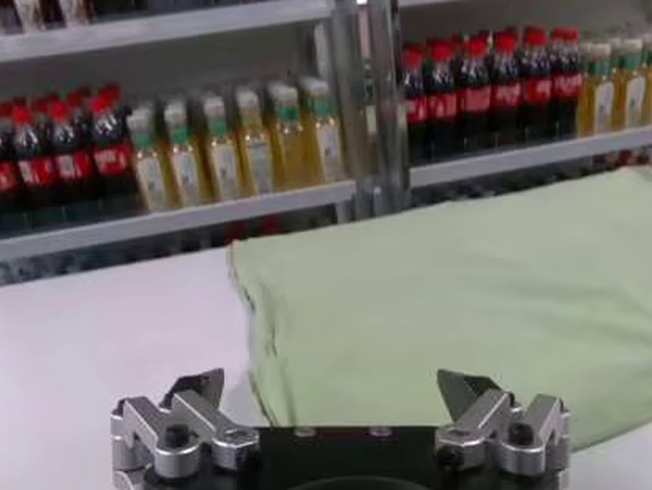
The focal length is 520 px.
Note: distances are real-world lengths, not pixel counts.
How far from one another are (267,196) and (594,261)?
705 millimetres

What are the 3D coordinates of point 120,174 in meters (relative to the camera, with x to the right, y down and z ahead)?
(-0.407, -0.139, 1.009)

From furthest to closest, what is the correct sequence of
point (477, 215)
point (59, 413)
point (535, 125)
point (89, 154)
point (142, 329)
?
point (535, 125), point (89, 154), point (477, 215), point (142, 329), point (59, 413)

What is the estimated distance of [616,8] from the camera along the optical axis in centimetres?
149.9

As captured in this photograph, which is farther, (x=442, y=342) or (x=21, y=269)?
(x=21, y=269)

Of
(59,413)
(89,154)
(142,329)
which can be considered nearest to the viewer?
(59,413)

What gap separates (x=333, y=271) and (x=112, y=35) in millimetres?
701

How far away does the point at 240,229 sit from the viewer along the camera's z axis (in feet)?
3.982

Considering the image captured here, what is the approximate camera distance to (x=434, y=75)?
1097 mm

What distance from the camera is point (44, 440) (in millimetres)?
314

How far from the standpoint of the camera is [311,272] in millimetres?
510

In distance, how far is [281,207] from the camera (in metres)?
1.076

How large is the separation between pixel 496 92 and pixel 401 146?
31.0 centimetres

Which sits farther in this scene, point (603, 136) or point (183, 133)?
point (603, 136)

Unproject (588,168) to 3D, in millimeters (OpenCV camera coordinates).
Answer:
(705, -206, 1422)

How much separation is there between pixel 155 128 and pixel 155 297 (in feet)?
2.112

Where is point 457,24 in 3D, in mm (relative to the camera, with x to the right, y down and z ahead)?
(345, -581, 1387)

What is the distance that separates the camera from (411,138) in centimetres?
111.9

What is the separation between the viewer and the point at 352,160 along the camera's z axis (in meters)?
1.075

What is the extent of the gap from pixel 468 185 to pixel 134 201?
831 mm

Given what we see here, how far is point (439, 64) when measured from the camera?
3.596ft

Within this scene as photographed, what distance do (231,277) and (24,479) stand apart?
0.874 feet

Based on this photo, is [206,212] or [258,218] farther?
[258,218]
